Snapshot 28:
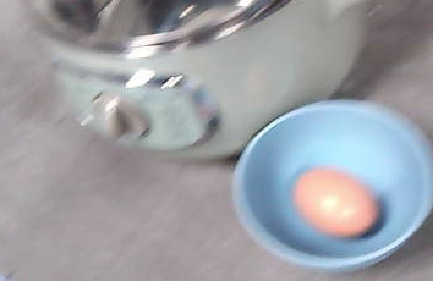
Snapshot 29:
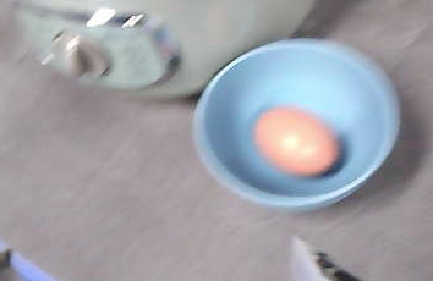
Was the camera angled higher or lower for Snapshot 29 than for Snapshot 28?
lower
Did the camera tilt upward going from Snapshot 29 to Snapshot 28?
yes
